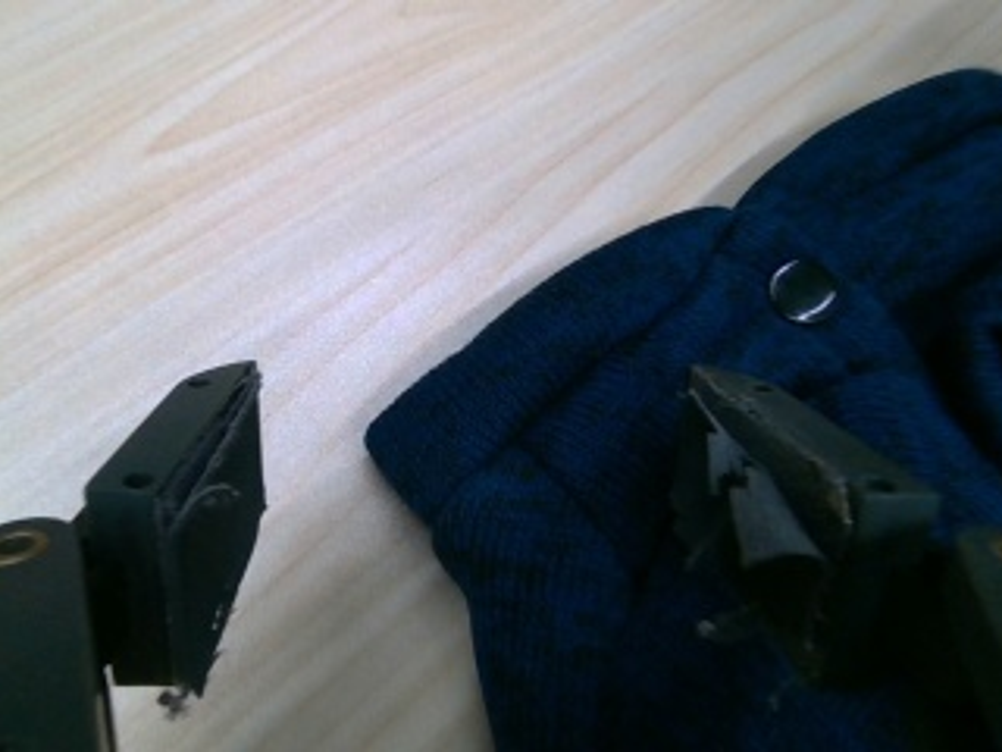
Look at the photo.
The dark snap button: how wide in m?
Maybe 0.011 m.

Report the point-to-point distance between the dark snap button @ (800, 289) and the knit @ (624, 455). [m]
My estimate is 0.041 m.

